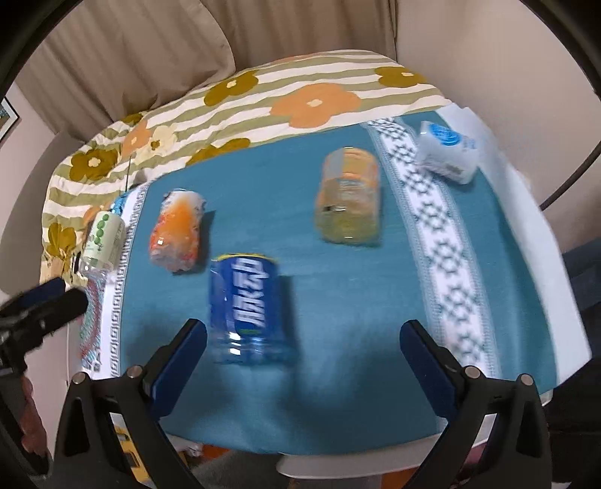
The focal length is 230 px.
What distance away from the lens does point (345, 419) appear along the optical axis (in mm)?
166

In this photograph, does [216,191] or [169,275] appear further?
[216,191]

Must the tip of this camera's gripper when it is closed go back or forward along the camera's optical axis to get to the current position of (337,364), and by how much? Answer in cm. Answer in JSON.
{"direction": "forward", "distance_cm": 6.0}

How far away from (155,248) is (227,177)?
0.492ft

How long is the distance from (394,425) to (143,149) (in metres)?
1.189

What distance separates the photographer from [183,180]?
0.330 m

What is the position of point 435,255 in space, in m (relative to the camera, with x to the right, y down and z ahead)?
(0.138, -0.001, 0.209)

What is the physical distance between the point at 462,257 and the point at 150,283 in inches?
15.06

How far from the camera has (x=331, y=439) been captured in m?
0.159

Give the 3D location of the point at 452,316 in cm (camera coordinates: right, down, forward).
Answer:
(14.5, 5.8, 18.2)

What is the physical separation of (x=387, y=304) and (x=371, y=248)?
60mm

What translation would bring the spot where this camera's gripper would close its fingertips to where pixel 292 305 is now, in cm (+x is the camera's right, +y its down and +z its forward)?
(-0.9, 1.1, 9.0)

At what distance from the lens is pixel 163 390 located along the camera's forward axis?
2.39 inches

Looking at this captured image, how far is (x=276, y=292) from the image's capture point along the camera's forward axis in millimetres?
184

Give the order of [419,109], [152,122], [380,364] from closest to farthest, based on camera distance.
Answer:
[380,364], [419,109], [152,122]

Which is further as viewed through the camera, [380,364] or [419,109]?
[419,109]

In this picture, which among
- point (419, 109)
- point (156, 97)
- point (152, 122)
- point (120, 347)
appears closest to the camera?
point (120, 347)

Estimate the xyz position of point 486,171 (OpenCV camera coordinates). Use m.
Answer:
(0.247, -0.112, 0.217)

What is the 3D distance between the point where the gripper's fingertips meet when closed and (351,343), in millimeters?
89

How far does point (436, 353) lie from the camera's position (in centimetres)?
7.5

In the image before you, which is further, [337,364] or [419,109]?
[419,109]

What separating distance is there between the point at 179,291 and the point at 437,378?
0.270 meters

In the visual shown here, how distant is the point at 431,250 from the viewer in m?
0.211

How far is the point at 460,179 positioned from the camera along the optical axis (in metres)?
0.212

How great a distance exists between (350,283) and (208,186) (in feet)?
0.796

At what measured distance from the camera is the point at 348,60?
74.1 cm

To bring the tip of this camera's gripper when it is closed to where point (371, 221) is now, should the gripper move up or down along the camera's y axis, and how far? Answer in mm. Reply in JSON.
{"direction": "up", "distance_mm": 66}
